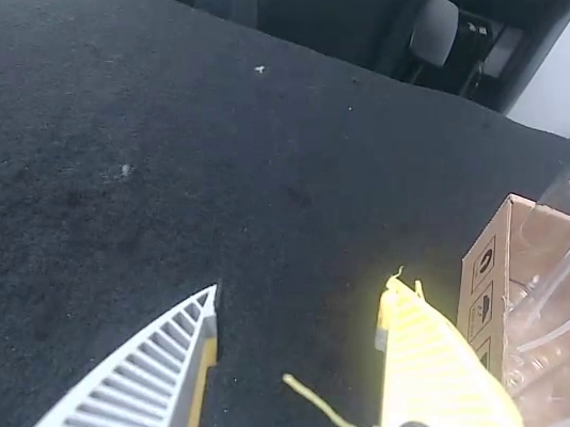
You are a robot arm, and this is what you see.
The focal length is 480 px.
Compute the depth of the spot at 371,205 in camera coordinates.
[A] 8.2 centimetres
[B] 4.0 centimetres
[C] 16.7 centimetres
[D] 34.1 centimetres
[D] 34.1 centimetres
Compute the depth of the spot at 209,256 in camera coordinates.
[A] 6.9 centimetres
[B] 27.5 centimetres
[C] 13.8 centimetres
[B] 27.5 centimetres
Compute the depth of the spot at 449,190 in camera coordinates.
[A] 37.4 centimetres
[B] 21.4 centimetres
[A] 37.4 centimetres
Compute the depth of the spot at 107,267 in camera coordinates.
[A] 50.1 centimetres
[B] 25.4 centimetres
[C] 6.6 centimetres
[D] 12.9 centimetres
[B] 25.4 centimetres
